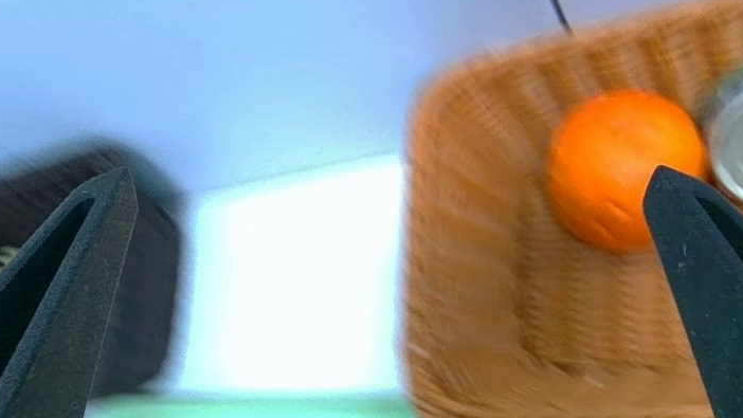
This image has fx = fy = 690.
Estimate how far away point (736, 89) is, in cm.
30.0
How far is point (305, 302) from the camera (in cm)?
43.9
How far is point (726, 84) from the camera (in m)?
0.310
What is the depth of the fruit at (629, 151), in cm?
31.4
